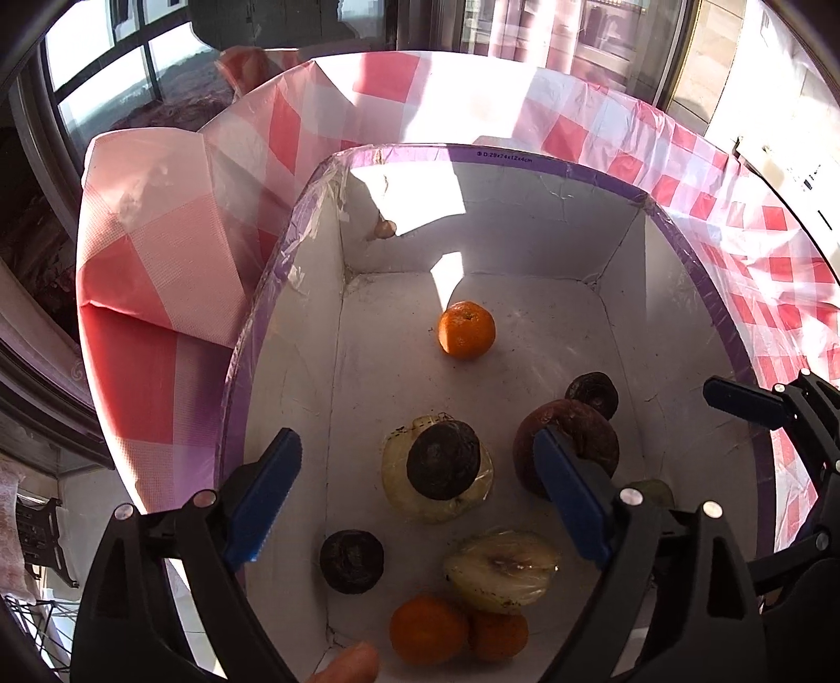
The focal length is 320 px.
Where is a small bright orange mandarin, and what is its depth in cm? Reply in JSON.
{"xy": [466, 329], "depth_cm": 21.9}
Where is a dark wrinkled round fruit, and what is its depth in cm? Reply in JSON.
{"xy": [444, 461], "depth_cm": 14.8}
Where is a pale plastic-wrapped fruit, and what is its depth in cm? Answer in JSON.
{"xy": [435, 507], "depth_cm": 15.7}
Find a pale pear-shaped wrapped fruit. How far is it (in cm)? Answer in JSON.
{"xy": [501, 569], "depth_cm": 13.2}
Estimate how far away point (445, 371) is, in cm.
23.5
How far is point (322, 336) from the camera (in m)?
0.200
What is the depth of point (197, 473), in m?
0.090
